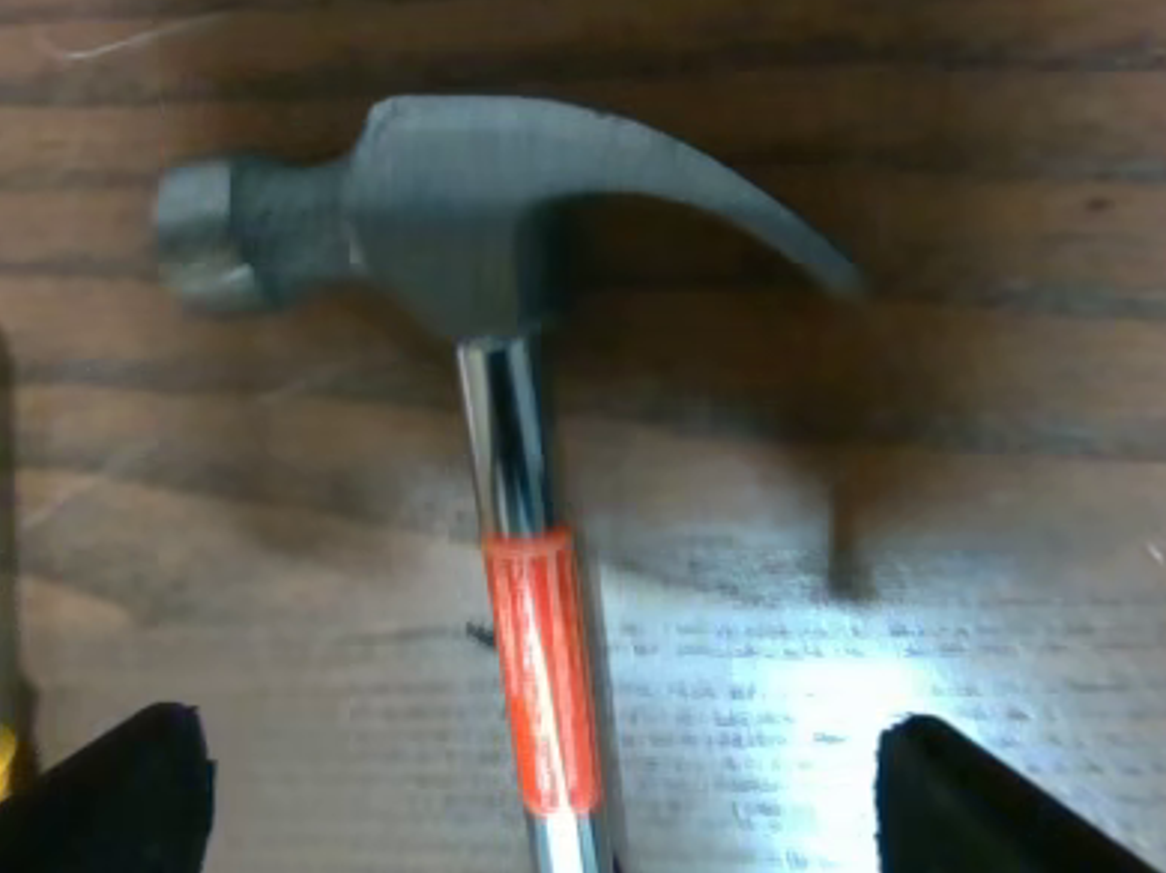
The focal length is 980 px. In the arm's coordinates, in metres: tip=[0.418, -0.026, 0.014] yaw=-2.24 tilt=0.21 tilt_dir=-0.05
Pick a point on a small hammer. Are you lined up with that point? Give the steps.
Small hammer: pixel (417, 219)
Going straight down, the gripper lands at: (550, 704)
Gap right in the image ~ -0.013 m
Gap up in the image ~ 0.052 m
Image right, in the arm's axes = (cos(yaw), sin(yaw)) = (cos(-2.24), sin(-2.24)) = (-0.620, -0.784)
Image up, in the arm's axes = (-sin(yaw), cos(yaw)) = (0.784, -0.620)
Move = gap right * image right + gap up * image up = -0.013 * (-0.620, -0.784) + 0.052 * (0.784, -0.620) = (0.049, -0.022) m
Target = tip + move = (0.418, -0.026) + (0.049, -0.022) = (0.467, -0.048) m
Length of the move = sqrt(0.049**2 + (-0.022)**2) = 0.054 m
Lined up (within 0.02 m)? 0.054 >= 0.02, so no
